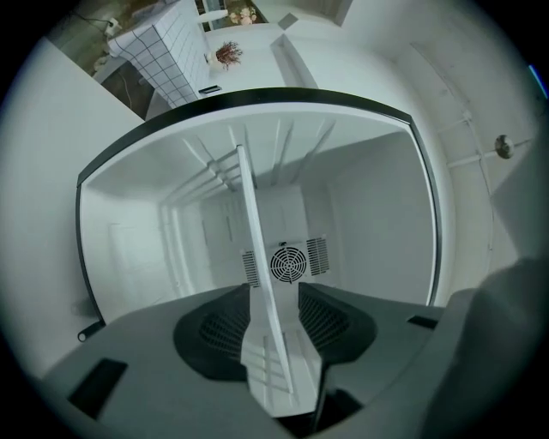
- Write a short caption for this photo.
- Gripper reaching into an empty white compartment
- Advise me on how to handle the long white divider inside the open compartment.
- Grip it gently near its middle and keep it from scraping the compartment's walls.
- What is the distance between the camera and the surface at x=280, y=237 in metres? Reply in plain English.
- Approximately 0.290 m.
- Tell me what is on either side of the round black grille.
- There is a slotted vent panel on each side of the round grille.
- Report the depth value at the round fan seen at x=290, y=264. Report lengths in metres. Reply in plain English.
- The camera is 0.283 m from the round fan seen at x=290, y=264.
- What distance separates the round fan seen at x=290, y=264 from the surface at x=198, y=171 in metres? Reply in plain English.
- ~0.250 m
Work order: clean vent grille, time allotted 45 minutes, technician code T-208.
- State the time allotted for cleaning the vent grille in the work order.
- The time allotted is 45 minutes.
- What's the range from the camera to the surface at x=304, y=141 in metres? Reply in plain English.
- Around 0.125 m.
